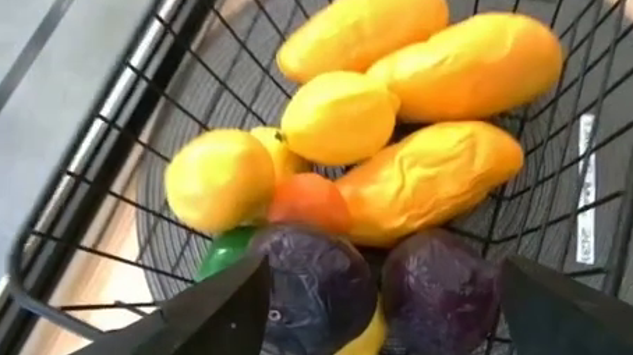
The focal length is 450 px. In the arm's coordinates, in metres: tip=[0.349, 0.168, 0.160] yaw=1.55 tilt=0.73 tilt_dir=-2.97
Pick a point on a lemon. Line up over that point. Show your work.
Lemon: at (218, 173)
Where the gripper would land: (416, 320)
Error right in the image: about -0.088 m
Error up in the image: about 0.066 m
Image right, in the arm's axes = (cos(yaw), sin(yaw)) = (cos(1.55), sin(1.55)) = (0.021, 1.000)
Image up, in the arm's axes = (-sin(yaw), cos(yaw)) = (-1.000, 0.021)
Move = error right * image right + error up * image up = -0.088 * (0.021, 1.000) + 0.066 * (-1.000, 0.021) = (-0.068, -0.087) m
Target = tip + move = (0.349, 0.168) + (-0.068, -0.087) = (0.281, 0.081) m
Distance to move = sqrt((-0.068)^2 + (-0.087)^2) = 0.110 m
Lined up already (within 0.02 m)? 0.110 >= 0.02, so no
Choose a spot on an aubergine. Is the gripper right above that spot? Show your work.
Aubergine: at (438, 277)
Where the gripper would land: (416, 320)
Error right in the image: about 0.012 m
Error up in the image: about 0.019 m
Image right, in the arm's axes = (cos(yaw), sin(yaw)) = (cos(1.55), sin(1.55)) = (0.021, 1.000)
Image up, in the arm's axes = (-sin(yaw), cos(yaw)) = (-1.000, 0.021)
Move = error right * image right + error up * image up = 0.012 * (0.021, 1.000) + 0.019 * (-1.000, 0.021) = (-0.019, 0.012) m
Target = tip + move = (0.349, 0.168) + (-0.019, 0.012) = (0.330, 0.180) m
Distance to move = sqrt((-0.019)^2 + 0.012^2) = 0.022 m
Lined up (within 0.02 m)? 0.022 >= 0.02, so no
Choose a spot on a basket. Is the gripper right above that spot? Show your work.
Basket: at (197, 81)
Where the gripper would land: (416, 320)
Error right in the image: about -0.158 m
Error up in the image: about 0.185 m
Image right, in the arm's axes = (cos(yaw), sin(yaw)) = (cos(1.55), sin(1.55)) = (0.021, 1.000)
Image up, in the arm's axes = (-sin(yaw), cos(yaw)) = (-1.000, 0.021)
Move = error right * image right + error up * image up = -0.158 * (0.021, 1.000) + 0.185 * (-1.000, 0.021) = (-0.188, -0.154) m
Target = tip + move = (0.349, 0.168) + (-0.188, -0.154) = (0.161, 0.014) m
Distance to move = sqrt((-0.188)^2 + (-0.154)^2) = 0.243 m
Lined up (within 0.02 m)? 0.243 >= 0.02, so no
